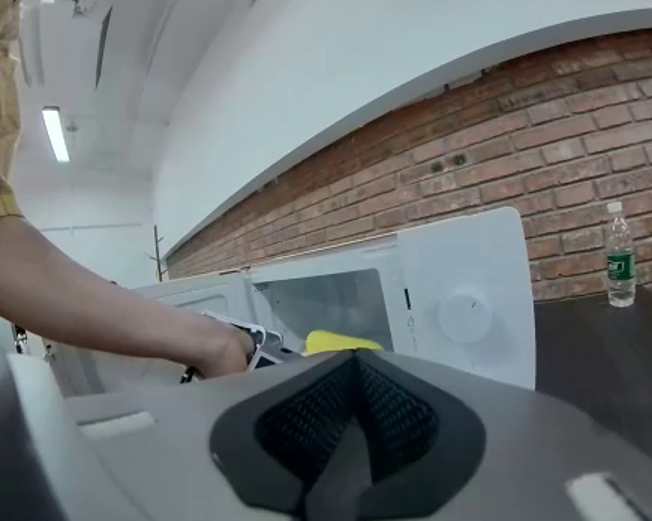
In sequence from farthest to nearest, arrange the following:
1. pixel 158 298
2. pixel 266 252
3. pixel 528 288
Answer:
pixel 266 252, pixel 158 298, pixel 528 288

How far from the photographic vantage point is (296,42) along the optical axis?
0.72 metres

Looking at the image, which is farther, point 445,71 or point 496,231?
point 445,71

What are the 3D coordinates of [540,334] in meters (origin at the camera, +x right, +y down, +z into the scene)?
(0.404, 0.156, 0.315)

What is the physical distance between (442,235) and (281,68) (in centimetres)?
108.9

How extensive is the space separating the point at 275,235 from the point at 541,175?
3.683 ft

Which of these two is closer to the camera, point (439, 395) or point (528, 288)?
point (439, 395)

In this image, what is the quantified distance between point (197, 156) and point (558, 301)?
2176 millimetres

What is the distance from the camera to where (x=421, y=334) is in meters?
0.18

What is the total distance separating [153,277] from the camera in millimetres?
3533

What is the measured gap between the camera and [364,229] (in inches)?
31.04

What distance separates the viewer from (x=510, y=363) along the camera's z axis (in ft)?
0.42

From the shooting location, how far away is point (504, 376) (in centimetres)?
13.1

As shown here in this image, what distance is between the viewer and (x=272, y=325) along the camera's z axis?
0.45 metres

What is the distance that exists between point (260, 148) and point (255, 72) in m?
0.45

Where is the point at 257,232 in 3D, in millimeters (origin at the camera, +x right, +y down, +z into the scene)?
(-398, -155, 1291)

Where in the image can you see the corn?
(340, 345)

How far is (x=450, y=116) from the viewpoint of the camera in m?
0.51
